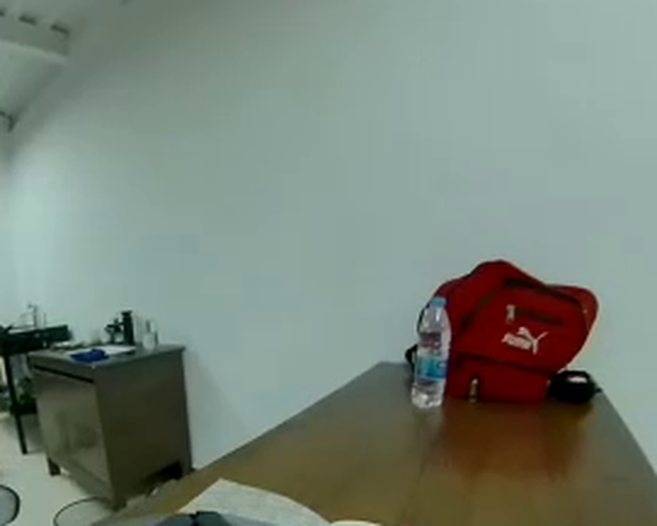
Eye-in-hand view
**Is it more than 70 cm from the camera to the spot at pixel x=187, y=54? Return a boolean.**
true

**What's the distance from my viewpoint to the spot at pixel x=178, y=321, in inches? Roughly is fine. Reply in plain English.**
The spot at pixel x=178, y=321 lies at roughly 60 in from the camera.

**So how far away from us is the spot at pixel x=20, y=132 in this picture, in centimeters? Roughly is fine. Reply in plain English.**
The spot at pixel x=20, y=132 is at a depth of 241 cm.

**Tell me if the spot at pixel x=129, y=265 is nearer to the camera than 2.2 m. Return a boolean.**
true

